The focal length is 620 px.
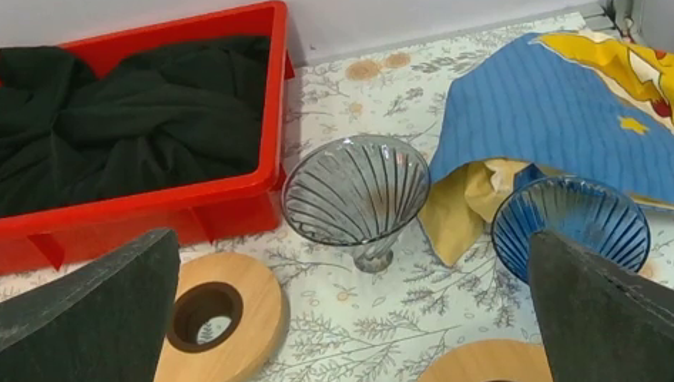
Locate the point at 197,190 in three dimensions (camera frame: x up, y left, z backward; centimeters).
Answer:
(0.1, 10.9, -48.5)

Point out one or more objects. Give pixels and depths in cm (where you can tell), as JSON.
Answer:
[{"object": "clear ribbed glass dripper", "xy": [355, 191]}, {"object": "blue ribbed dripper", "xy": [572, 225]}, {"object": "red tray", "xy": [101, 234], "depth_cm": 53.0}]

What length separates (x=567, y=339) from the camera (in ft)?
0.397

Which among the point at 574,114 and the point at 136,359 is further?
the point at 574,114

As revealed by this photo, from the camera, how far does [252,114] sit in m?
0.584

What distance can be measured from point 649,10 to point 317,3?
1.210 ft

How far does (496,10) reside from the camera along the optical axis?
715 mm

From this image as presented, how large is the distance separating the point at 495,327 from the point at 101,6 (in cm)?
54.5

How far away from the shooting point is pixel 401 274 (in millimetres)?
487

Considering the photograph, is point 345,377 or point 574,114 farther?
point 574,114

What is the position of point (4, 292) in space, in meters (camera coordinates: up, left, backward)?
(-0.092, 0.299, -0.565)

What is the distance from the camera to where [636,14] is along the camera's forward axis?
0.682 meters

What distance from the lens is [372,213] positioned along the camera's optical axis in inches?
19.67

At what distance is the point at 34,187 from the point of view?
1.953 feet

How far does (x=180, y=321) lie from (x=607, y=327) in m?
0.415

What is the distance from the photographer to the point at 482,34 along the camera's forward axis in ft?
2.251

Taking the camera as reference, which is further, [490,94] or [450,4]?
[450,4]

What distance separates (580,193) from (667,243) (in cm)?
8.7
